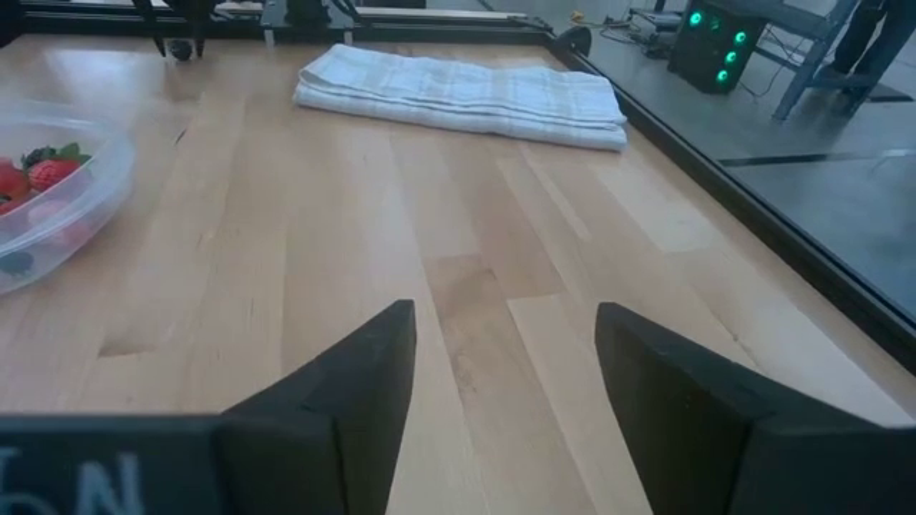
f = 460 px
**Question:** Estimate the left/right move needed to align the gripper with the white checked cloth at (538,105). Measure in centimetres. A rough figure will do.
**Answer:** From here, 8 cm to the right.

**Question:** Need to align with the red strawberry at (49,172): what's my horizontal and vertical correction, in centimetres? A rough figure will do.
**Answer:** About 27 cm to the left and 0 cm up.

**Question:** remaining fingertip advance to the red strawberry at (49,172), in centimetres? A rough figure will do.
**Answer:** About 20 cm along the axis.

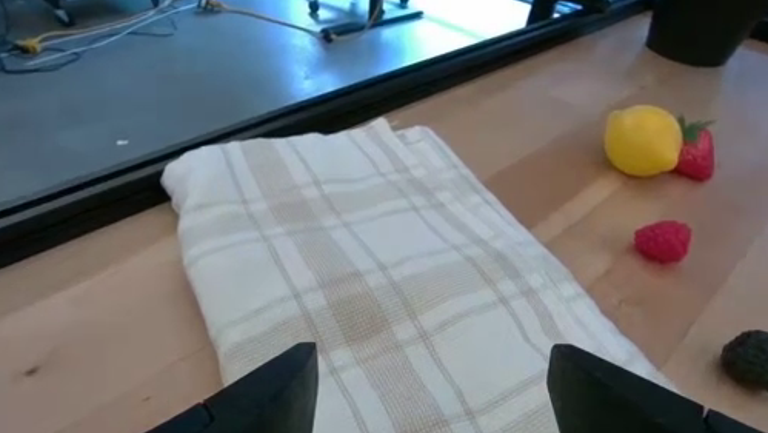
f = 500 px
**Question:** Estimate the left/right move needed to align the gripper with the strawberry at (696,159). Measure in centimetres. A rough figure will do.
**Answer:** From here, 20 cm to the right.

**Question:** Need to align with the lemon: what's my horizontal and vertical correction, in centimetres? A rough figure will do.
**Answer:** About 16 cm to the right and 3 cm up.

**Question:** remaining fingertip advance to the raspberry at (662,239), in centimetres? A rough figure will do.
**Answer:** About 17 cm along the axis.

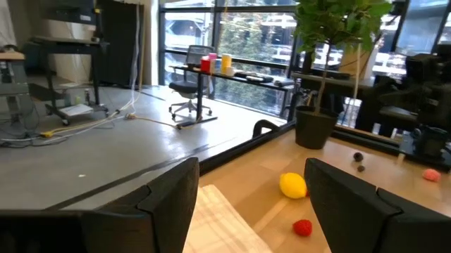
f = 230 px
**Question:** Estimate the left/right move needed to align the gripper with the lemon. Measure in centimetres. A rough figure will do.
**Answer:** From here, 10 cm to the right.

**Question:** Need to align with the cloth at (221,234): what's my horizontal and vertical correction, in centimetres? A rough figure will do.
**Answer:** About 2 cm to the left and 18 cm down.

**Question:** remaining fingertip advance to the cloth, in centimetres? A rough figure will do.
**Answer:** About 13 cm along the axis.

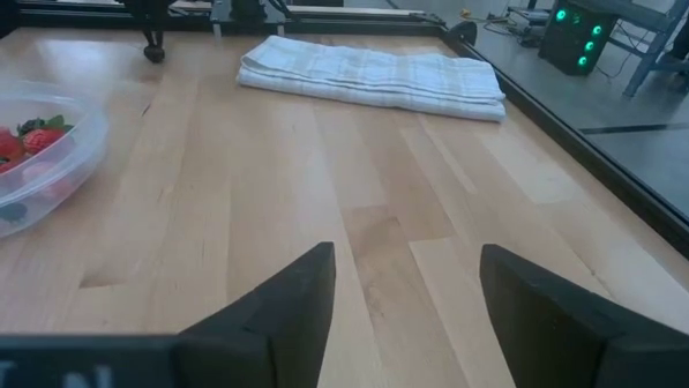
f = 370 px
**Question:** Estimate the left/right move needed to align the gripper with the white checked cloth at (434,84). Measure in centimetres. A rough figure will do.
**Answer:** From here, 8 cm to the right.

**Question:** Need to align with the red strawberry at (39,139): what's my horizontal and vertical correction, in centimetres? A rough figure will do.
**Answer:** About 27 cm to the left and 0 cm up.

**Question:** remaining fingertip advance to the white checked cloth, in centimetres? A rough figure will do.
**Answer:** About 43 cm along the axis.

